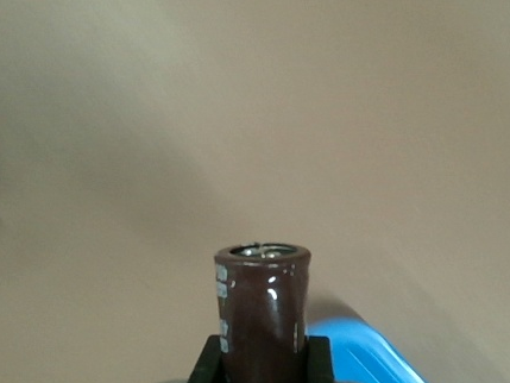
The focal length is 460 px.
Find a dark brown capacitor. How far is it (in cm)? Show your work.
Location: (263, 349)
Endpoints: (221, 353), (307, 353)
Size in pixels = 307 − 221 = 86 px
Actual size ≈ 2.6 cm
Depth = focal length × actual size ÷ size in pixels = 460 × 2.6 ÷ 86 = 13.9 cm
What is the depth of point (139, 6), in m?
0.321
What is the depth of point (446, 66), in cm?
32.6
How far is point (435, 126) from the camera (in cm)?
32.5
